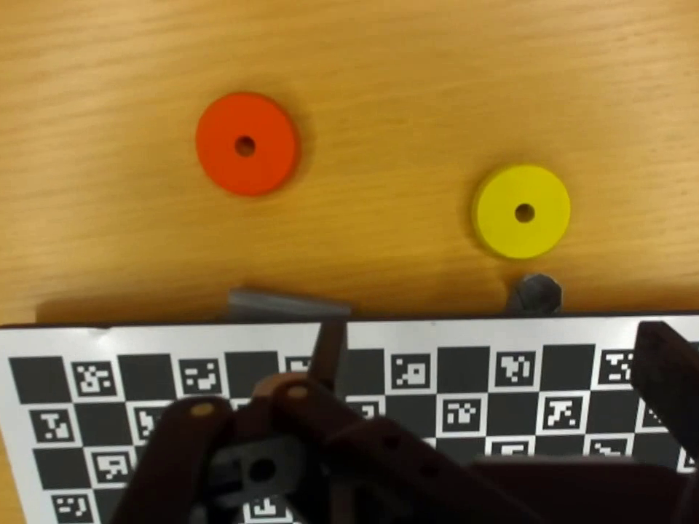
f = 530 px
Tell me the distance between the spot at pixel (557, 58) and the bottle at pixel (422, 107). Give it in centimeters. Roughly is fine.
There isn't a bottle in this view.
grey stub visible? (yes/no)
yes
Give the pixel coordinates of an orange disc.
(247, 145)
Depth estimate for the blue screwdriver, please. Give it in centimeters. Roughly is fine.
I can't tell, because I don't see any blue screwdriver.
